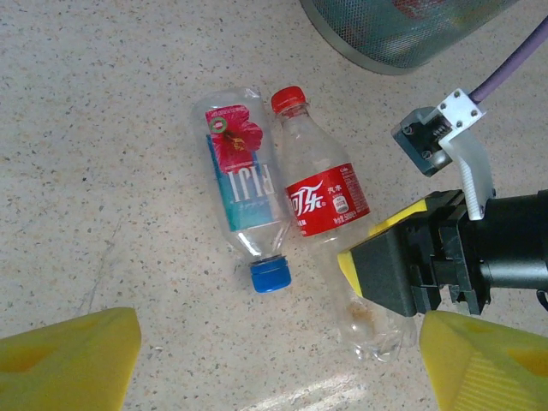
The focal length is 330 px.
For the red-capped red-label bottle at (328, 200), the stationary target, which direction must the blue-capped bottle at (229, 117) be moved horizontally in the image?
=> Right.
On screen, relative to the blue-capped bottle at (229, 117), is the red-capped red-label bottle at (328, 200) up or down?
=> Down.
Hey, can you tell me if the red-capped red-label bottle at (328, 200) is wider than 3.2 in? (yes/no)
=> No.
